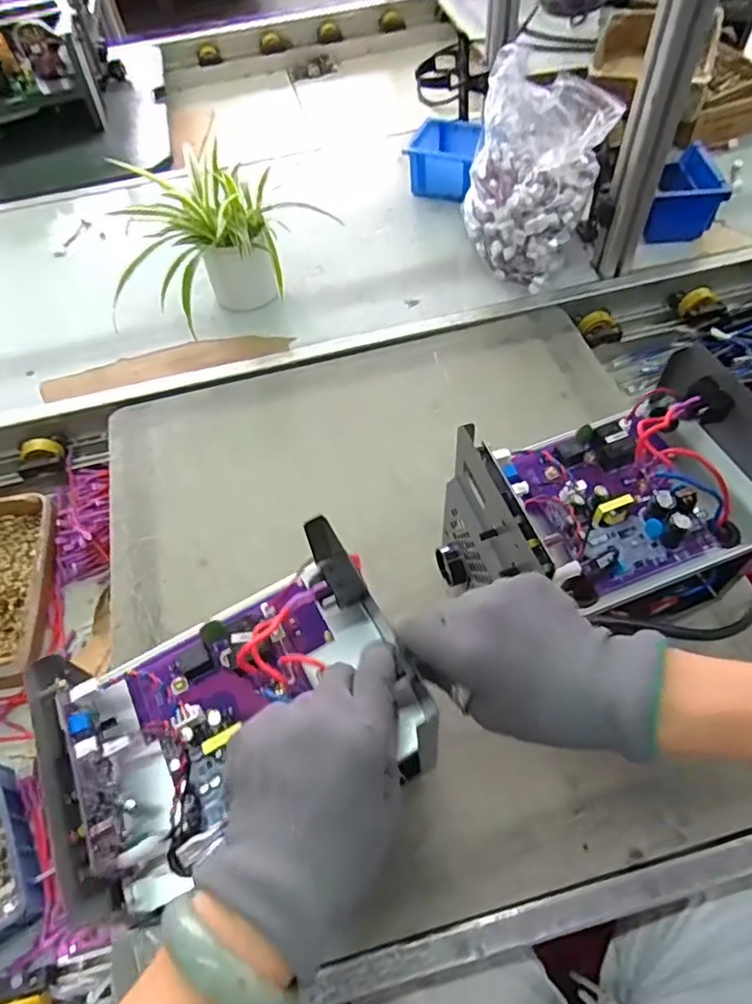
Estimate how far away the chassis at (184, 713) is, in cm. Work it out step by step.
Edge pixels: (57, 886), (426, 689)
Actual span ≈ 26.0 cm
Span in pixels = √((426 - 57)² + (886 - 689)²) = 418 px
Focal length ≈ 600 px
Depth = focal length × actual span / span in pixels = 600 × 26.0 / 418 = 37.3 cm
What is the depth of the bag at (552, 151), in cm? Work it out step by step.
Edge pixels: (571, 75), (499, 277)
Actual span ≈ 27.3 cm
Span in pixels = √((571 - 499)² + (277 - 75)²) = 214 px
Depth = focal length × actual span / span in pixels = 600 × 27.3 / 214 = 76.5 cm
